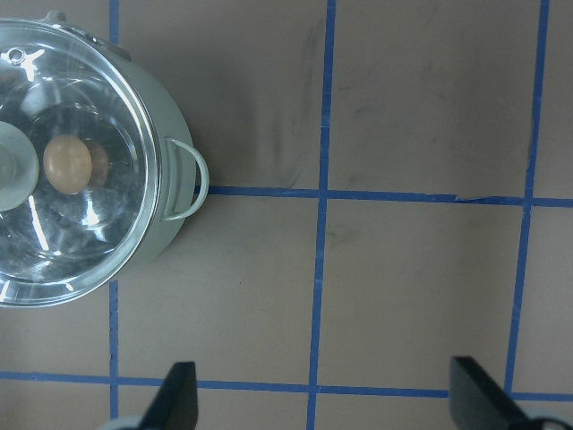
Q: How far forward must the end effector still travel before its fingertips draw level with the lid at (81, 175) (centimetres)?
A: Looks like 25.1cm.
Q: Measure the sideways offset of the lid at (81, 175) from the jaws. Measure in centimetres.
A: 21.5cm to the left, roughly.
